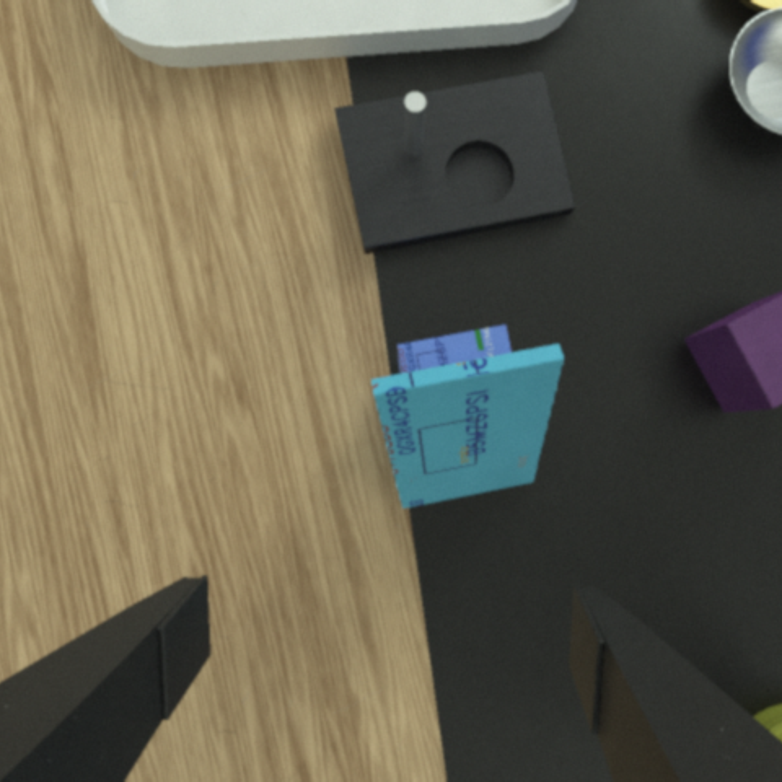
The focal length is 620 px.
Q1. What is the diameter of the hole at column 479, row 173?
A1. 4.3cm

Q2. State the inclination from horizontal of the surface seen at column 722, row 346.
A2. 90 degrees

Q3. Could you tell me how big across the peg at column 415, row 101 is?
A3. 1.1cm

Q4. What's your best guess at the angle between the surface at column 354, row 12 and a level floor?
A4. 0 degrees

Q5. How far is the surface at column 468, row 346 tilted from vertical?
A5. 90 degrees

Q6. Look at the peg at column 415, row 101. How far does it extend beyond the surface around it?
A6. 5.2cm

